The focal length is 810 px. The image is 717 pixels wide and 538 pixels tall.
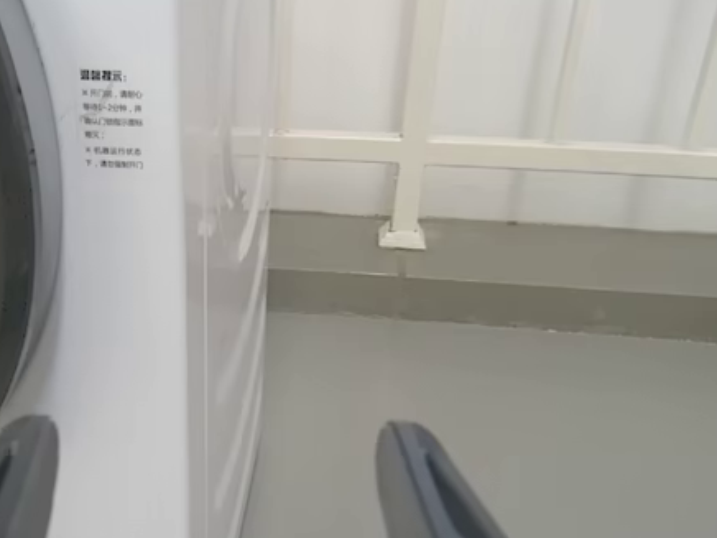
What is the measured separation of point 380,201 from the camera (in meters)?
1.352

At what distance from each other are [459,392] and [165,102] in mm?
775

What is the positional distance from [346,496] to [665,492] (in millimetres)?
337

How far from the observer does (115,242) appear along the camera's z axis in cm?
38.9

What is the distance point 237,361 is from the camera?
0.608 m

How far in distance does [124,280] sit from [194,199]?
54mm

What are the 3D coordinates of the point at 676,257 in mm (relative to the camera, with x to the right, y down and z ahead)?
(469, -15, 1348)

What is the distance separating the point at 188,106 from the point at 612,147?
96.1 centimetres

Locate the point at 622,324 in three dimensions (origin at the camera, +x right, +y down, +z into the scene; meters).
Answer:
(0.366, 0.082, 1.252)

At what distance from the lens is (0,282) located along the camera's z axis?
346 millimetres

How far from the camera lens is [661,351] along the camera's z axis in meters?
1.218

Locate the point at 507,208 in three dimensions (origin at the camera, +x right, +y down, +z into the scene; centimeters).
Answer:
(23.5, -9.8, 141.8)

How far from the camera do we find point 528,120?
4.173ft

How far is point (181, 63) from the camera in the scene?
1.174 feet

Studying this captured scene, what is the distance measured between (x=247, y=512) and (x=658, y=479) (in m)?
0.445

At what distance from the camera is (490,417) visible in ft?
3.372

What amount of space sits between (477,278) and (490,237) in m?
0.148

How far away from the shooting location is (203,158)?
406 mm
